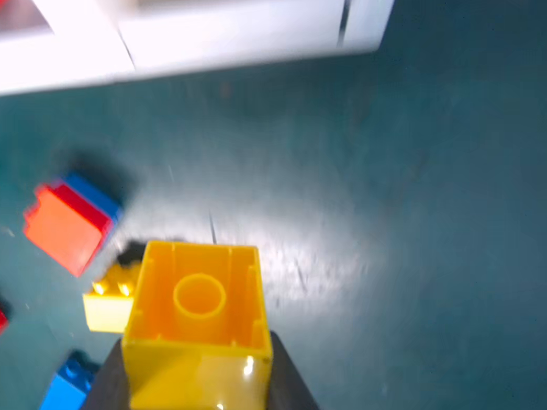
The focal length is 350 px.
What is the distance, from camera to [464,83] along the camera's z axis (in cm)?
19.3

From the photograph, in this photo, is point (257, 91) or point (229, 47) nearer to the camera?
point (229, 47)

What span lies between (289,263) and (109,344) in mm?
136

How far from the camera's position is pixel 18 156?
0.20 m

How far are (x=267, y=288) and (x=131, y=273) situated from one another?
0.273 ft

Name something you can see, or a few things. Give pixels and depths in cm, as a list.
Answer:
- yellow bin (231,26): 13.8 cm
- yellow square brick (200,298): 9.2 cm

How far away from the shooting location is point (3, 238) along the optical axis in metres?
0.21

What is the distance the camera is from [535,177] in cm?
20.8

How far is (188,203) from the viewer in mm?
208

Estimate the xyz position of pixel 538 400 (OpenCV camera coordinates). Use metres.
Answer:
(0.136, 0.096, 0.245)

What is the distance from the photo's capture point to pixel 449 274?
0.22 meters

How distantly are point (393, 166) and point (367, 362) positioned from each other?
11.1 centimetres

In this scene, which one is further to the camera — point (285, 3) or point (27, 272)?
point (27, 272)

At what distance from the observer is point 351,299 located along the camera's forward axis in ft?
0.74

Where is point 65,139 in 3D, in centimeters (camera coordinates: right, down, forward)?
(-12.8, -3.7, 19.4)

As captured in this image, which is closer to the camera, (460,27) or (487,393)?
(460,27)

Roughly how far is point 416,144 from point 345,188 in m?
0.04

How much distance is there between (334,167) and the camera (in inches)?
8.01
